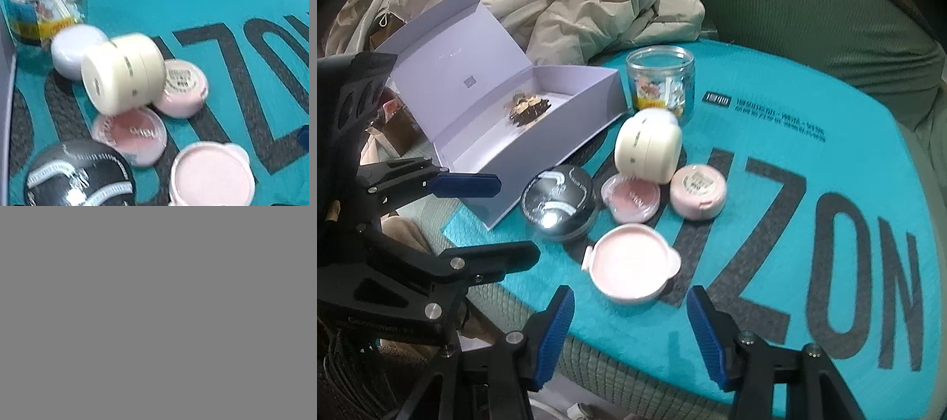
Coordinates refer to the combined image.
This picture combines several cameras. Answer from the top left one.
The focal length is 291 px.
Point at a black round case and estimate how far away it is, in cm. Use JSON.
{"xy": [79, 191], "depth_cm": 16.1}
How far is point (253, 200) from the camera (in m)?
0.19
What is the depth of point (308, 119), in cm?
23.7
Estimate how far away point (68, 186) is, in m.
0.16
